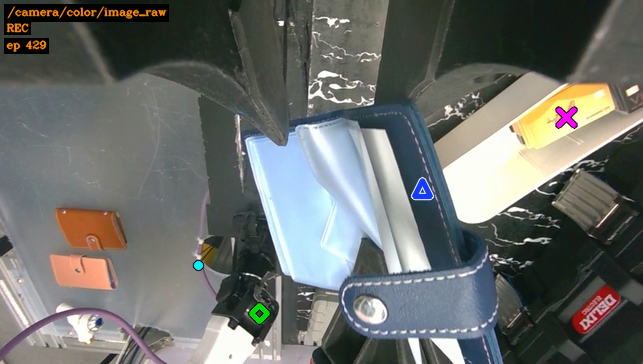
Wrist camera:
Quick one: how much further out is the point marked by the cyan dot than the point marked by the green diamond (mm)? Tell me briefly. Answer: Something like 139 mm.
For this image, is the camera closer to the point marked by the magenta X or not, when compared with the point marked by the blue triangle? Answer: no
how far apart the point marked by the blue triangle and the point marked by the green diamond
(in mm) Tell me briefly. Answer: 435 mm
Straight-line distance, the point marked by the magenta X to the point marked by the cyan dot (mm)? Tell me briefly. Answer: approx 614 mm
